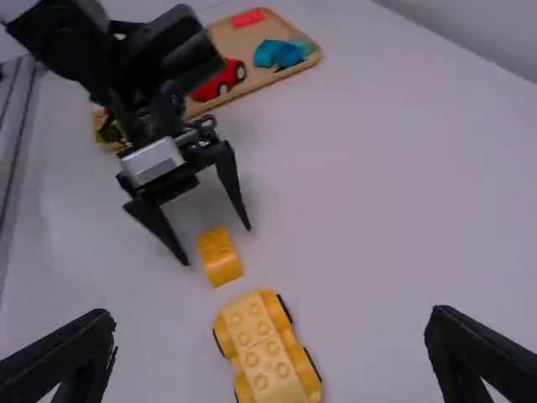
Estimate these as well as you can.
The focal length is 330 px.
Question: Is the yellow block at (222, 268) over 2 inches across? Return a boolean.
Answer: false

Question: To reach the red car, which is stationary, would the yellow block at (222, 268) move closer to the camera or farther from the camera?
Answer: farther

